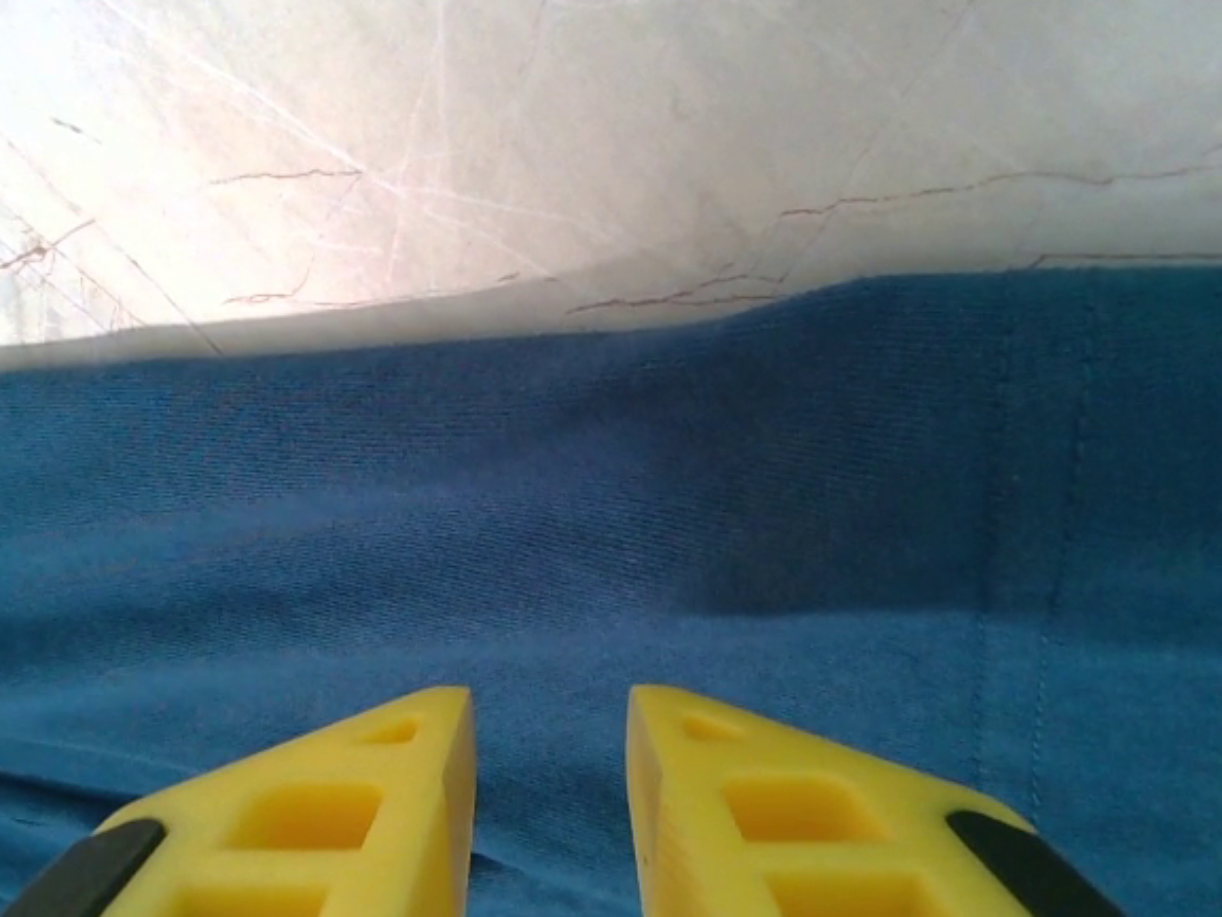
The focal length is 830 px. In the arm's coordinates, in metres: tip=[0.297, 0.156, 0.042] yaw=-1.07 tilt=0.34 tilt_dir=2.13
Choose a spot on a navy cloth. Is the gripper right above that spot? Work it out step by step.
Navy cloth: at (899, 517)
Where the gripper would land: (608, 588)
Gap right in the picture ≈ 0.034 m
Gap up in the picture ≈ 0.018 m
Picture right, in the arm's axes = (cos(yaw), sin(yaw)) = (cos(-1.07), sin(-1.07)) = (0.480, -0.877)
Picture up, in the arm's axes = (-sin(yaw), cos(yaw)) = (0.877, 0.480)
Move = gap right × picture right + gap up × picture up = 0.034 × (0.480, -0.877) + 0.018 × (0.877, 0.480) = (0.032, -0.021) m
New position = tip + move = (0.297, 0.156) + (0.032, -0.021) = (0.329, 0.135) m
Distance to move = √(0.032² + (-0.021)²) = 0.038 m
Lined up (within 0.02 m)? 0.038 ≥ 0.02, so no
